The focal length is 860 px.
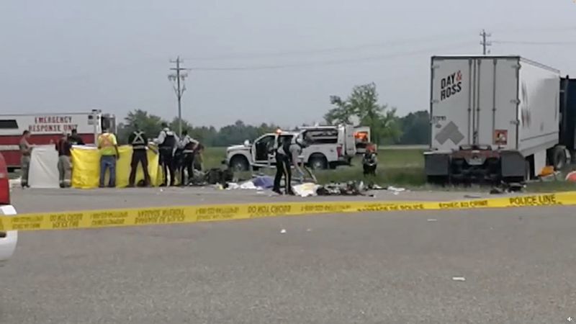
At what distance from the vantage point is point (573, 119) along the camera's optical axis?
29.0m

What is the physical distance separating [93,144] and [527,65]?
18879 millimetres

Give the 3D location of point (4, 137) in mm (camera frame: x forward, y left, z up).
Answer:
(37531, 12310, 1048)

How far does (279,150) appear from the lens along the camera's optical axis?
2061 centimetres

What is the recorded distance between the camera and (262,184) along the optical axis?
23.0 metres

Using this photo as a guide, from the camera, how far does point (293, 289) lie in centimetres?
823

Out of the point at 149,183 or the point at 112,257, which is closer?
the point at 112,257

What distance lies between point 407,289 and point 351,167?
28.6m

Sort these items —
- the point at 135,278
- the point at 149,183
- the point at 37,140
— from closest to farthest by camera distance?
1. the point at 135,278
2. the point at 149,183
3. the point at 37,140

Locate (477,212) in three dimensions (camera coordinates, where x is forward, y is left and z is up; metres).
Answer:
(15.42, -3.37, -0.89)

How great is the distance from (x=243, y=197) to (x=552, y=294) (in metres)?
12.2

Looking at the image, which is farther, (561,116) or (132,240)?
(561,116)

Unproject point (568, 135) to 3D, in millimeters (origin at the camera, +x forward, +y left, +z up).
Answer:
(28938, -9395, 905)

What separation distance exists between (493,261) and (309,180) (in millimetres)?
15073

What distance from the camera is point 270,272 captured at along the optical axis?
9211 millimetres

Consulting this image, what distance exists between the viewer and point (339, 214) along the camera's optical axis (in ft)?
50.4

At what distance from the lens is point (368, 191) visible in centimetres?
2173

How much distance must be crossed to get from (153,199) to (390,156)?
4678cm

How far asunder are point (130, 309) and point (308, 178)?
1787 cm

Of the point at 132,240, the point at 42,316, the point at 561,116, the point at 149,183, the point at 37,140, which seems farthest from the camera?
the point at 37,140

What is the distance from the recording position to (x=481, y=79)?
73.7 feet

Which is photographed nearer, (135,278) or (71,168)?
(135,278)

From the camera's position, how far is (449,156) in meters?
23.1
